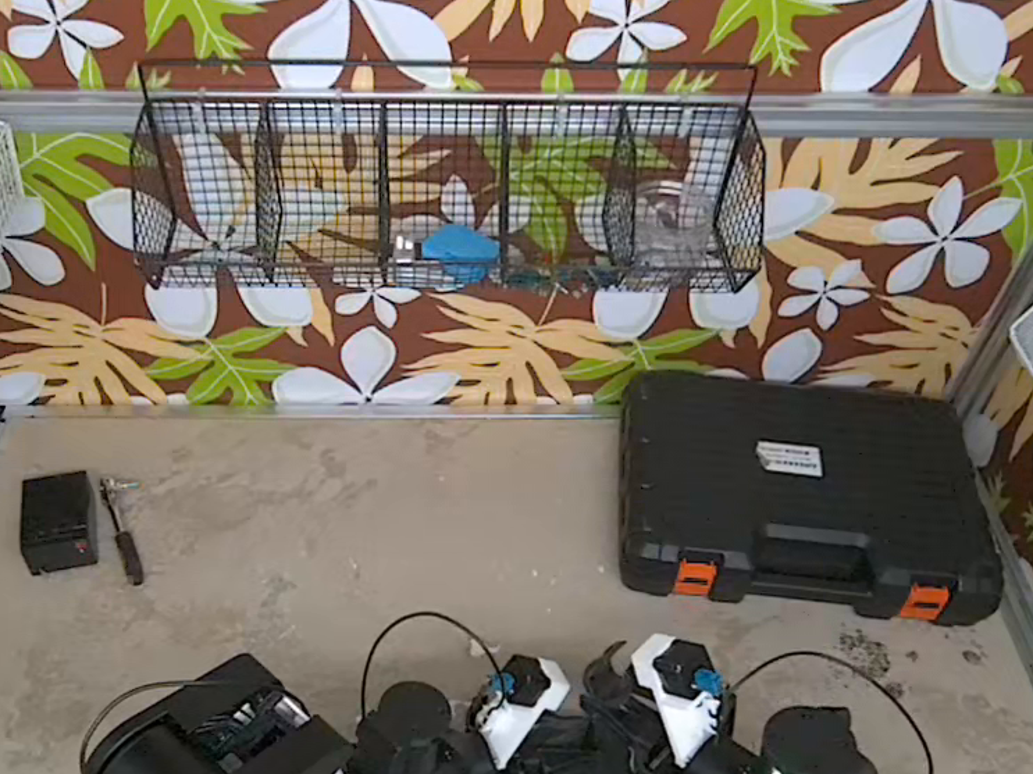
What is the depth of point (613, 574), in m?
1.075
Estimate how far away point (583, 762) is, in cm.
86.1
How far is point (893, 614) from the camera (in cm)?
103.5
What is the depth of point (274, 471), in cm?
118.0
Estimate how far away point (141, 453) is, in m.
1.191
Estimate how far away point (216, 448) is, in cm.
120.5
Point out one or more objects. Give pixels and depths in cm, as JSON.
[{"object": "small ratchet screwdriver", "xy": [111, 489], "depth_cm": 113.5}, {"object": "small black box", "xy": [57, 524], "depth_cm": 107.7}, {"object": "black plastic tool case", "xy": [787, 482], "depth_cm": 107.6}]
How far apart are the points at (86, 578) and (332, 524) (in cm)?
26.7
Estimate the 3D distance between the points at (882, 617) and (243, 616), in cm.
65.5
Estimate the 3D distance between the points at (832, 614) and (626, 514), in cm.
23.3
